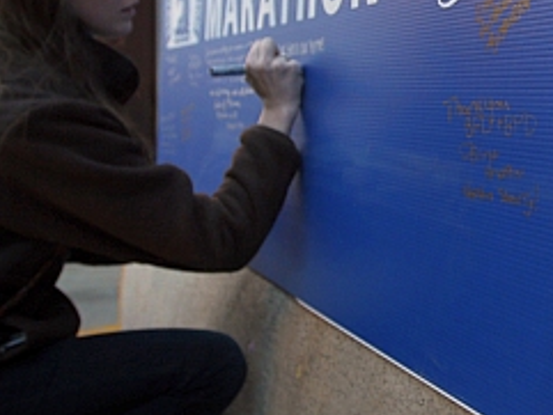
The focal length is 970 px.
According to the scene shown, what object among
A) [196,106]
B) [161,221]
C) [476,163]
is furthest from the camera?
[196,106]

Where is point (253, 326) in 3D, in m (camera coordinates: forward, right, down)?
(2.60, -0.06, 0.31)

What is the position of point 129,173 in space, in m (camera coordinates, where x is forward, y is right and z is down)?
(1.99, -0.28, -0.07)

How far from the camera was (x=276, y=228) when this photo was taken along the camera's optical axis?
2473 millimetres

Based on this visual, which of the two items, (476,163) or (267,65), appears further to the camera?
(267,65)

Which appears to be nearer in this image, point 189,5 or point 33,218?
point 33,218

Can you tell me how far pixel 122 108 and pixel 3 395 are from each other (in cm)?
72

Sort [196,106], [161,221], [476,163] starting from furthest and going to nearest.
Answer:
1. [196,106]
2. [161,221]
3. [476,163]

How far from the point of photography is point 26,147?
197 centimetres

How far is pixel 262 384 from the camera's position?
246 centimetres

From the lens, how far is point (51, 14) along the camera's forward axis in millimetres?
2251

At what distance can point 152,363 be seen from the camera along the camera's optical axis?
2258mm

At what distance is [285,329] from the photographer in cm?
238

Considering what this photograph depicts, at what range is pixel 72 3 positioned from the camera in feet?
7.50

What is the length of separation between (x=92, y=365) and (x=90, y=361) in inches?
0.5

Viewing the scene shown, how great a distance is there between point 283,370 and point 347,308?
0.39 metres

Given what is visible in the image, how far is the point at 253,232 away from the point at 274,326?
40 centimetres

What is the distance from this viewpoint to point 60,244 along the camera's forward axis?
7.09 ft

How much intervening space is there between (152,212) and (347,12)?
1.84 feet

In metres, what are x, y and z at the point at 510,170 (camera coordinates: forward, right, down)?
(1.39, 0.34, -0.05)

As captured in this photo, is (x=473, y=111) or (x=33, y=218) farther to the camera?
(x=33, y=218)

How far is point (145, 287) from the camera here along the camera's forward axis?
12.3 ft

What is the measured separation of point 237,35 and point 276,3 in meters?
0.31
